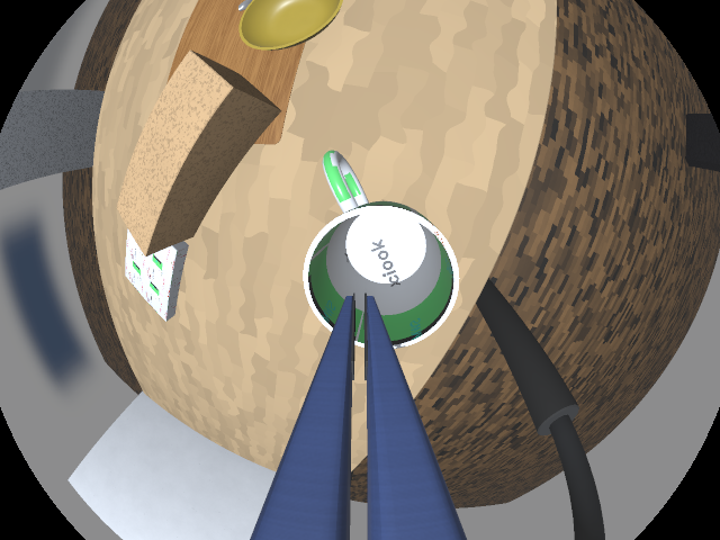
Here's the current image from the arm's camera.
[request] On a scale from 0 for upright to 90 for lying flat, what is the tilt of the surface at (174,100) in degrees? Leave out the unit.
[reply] 90
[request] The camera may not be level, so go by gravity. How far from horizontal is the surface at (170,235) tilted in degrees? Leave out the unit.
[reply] 90
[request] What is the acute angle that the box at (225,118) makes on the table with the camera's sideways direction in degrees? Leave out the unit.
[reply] 43
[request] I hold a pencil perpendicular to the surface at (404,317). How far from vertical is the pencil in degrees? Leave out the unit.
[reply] 88
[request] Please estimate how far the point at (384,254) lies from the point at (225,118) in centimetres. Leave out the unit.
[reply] 17.6
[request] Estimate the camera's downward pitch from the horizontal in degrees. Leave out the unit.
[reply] 67
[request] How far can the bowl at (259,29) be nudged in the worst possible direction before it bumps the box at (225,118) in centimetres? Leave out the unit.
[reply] 2.9
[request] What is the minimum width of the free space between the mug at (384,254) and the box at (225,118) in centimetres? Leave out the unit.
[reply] 7.8
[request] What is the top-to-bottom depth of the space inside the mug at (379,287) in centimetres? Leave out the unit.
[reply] 8.5
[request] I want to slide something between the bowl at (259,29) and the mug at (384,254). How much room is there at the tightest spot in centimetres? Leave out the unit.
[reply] 11.6
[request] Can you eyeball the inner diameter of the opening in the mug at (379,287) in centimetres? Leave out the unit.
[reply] 8.4
